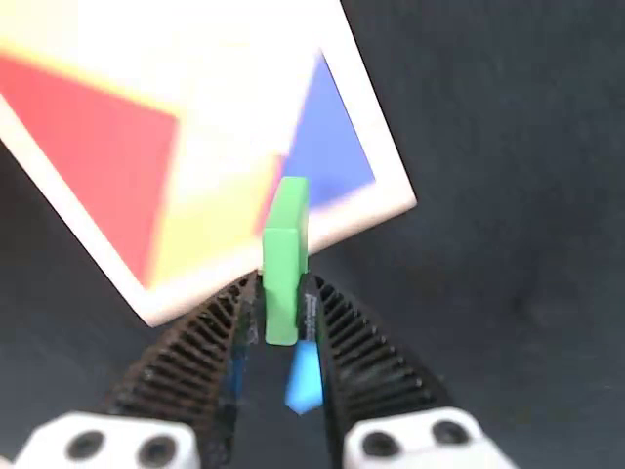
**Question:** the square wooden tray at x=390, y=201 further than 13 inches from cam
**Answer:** No.

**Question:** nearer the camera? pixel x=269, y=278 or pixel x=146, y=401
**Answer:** pixel x=146, y=401

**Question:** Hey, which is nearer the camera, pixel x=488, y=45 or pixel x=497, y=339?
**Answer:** pixel x=488, y=45

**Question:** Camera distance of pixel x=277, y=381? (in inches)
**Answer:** 8.5

